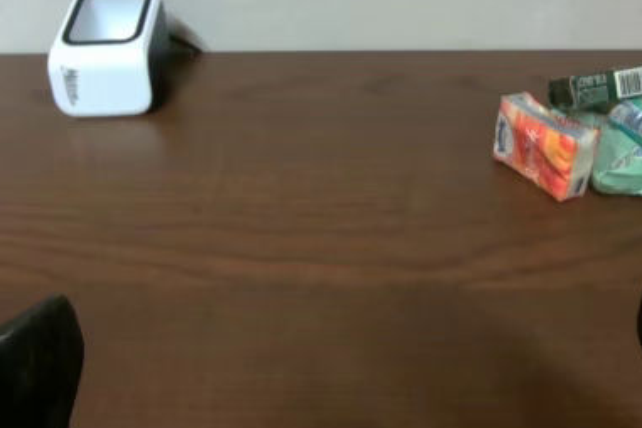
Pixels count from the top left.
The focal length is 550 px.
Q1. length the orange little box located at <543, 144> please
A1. 72 mm end to end.

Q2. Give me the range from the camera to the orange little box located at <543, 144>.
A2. The camera is 368 mm from the orange little box located at <543, 144>.

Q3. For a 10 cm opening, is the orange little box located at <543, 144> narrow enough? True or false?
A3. true

